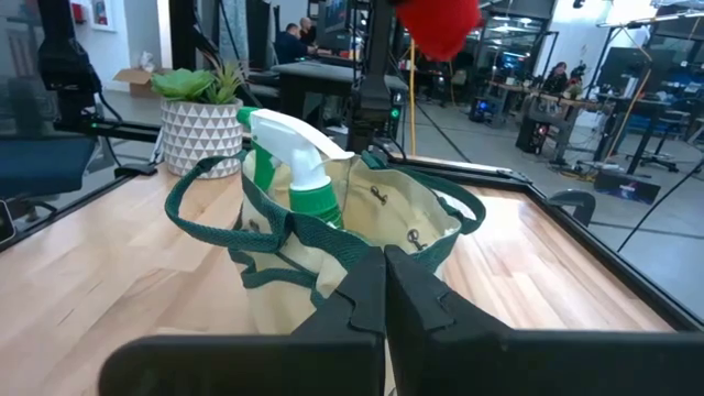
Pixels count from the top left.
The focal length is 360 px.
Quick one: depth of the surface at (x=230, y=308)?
33.0 centimeters
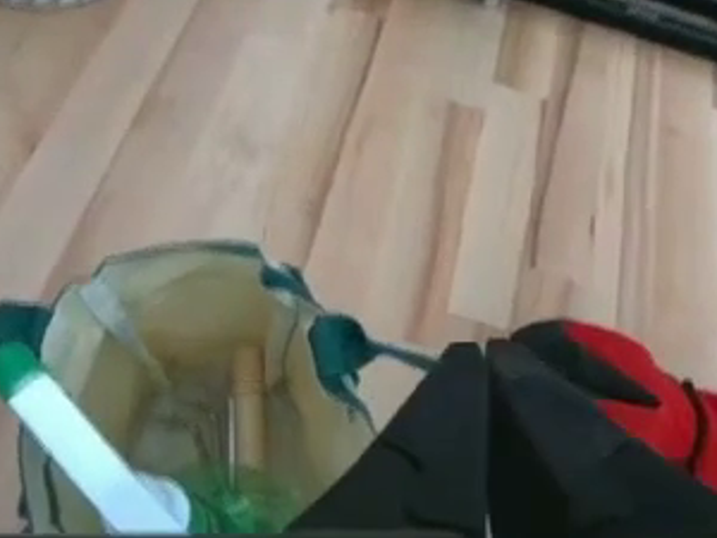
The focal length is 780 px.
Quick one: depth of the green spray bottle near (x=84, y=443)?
23.7 centimeters
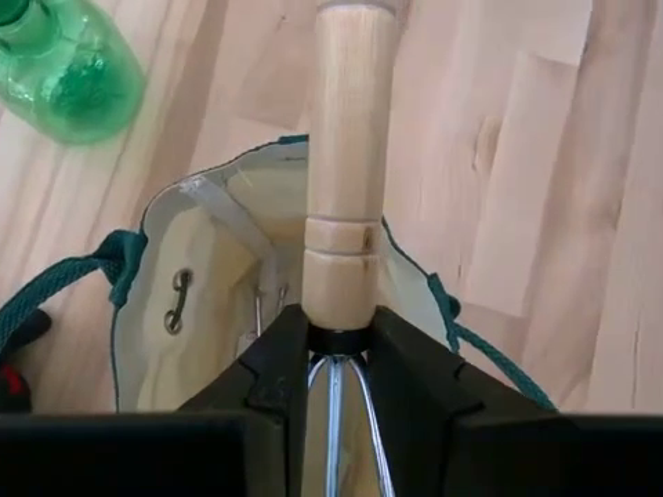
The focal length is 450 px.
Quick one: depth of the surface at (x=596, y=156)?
32.7 centimeters
